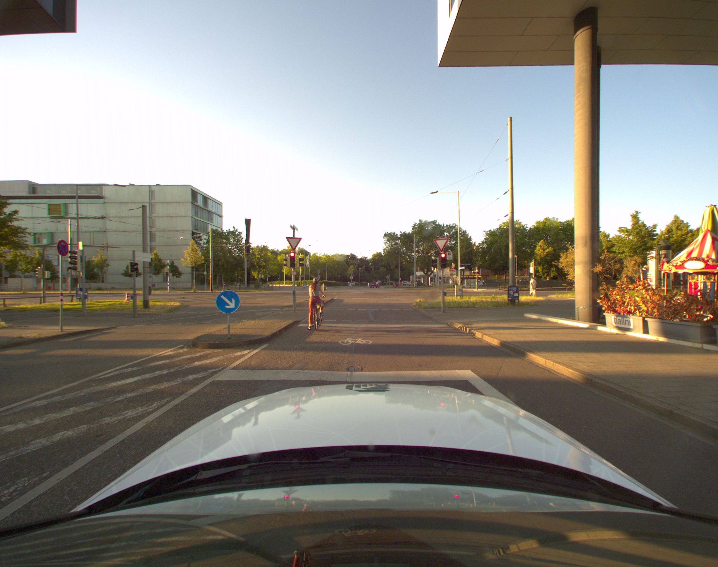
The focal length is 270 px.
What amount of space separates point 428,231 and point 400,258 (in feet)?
30.0

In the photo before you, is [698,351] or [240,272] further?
[240,272]

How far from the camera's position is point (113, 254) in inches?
2700

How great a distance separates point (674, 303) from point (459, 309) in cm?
960

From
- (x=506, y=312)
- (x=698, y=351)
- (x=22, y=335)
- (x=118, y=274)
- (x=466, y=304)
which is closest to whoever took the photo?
(x=698, y=351)

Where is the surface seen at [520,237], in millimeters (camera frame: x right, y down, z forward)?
(36906, -10266, 63212)

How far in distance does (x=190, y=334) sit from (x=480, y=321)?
10086mm

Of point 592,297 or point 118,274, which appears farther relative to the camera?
point 118,274

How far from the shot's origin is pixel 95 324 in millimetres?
11897

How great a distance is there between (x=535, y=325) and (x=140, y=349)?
11337mm

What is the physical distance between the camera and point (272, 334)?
7.70m

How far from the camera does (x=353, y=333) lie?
8.45 m

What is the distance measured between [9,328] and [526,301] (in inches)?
1000

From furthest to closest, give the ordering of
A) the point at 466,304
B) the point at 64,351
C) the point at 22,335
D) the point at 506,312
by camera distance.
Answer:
the point at 466,304, the point at 506,312, the point at 22,335, the point at 64,351

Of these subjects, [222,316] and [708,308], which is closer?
[708,308]

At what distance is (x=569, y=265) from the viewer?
1031 centimetres

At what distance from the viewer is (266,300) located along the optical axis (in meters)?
22.9

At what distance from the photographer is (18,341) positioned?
7.91 metres

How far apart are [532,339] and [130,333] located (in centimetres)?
1258

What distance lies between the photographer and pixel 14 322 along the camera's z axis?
1216 cm

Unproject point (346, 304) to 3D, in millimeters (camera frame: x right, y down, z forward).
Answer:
(-1236, 1570, 18595)

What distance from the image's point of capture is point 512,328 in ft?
27.2

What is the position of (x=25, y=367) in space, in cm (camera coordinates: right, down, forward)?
(-693, 172, 549)
